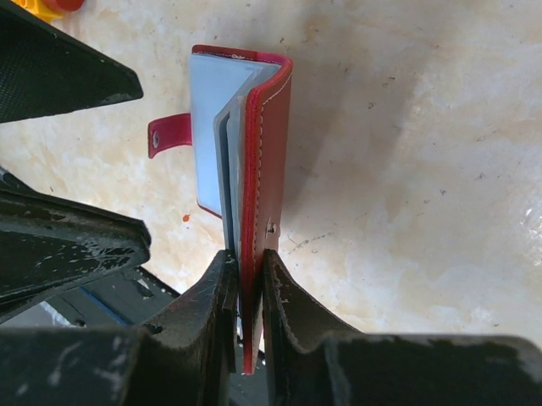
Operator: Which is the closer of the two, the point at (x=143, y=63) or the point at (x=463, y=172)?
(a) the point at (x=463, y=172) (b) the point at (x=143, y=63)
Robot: a
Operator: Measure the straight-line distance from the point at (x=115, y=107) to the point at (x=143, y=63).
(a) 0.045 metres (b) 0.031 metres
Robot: a
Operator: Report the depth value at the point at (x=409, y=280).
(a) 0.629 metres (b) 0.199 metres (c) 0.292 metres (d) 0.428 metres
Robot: b
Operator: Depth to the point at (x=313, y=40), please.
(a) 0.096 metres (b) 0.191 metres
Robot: b
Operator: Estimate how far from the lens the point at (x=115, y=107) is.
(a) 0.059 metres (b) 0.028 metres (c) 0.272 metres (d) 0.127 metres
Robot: c
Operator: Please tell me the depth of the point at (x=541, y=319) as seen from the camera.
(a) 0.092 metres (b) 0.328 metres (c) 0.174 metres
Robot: c
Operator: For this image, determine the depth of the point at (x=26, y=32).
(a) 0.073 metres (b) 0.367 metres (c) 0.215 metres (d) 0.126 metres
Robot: d
